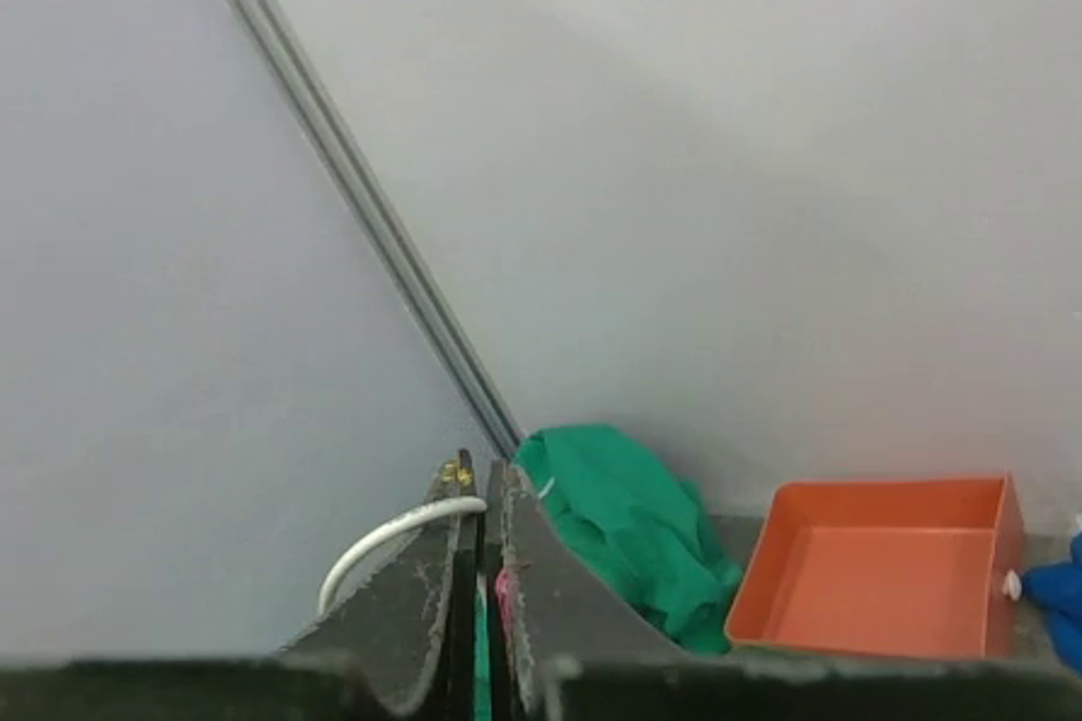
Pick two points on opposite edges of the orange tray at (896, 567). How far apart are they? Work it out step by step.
Real size ≈ 20.5 cm
Edges: (749, 567), (1015, 567)
Apparent size = 1015 − 749 = 266 px
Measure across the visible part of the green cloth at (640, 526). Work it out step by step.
Real size ≈ 24.4 cm
Edges: (538, 434), (727, 604)
Apparent size = √((727 − 538)² + (604 − 434)²) = 254 px
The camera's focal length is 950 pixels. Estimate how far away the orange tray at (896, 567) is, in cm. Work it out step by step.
Depth = focal length × real size ÷ apparent size = 950 × 20.5 ÷ 266 = 73.2 cm
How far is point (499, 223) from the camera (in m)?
0.924
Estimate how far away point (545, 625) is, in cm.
8.4
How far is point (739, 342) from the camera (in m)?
0.856
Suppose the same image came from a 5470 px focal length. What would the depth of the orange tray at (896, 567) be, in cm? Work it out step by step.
Depth = focal length × real size ÷ apparent size = 5470 × 20.5 ÷ 266 = 421.6 cm
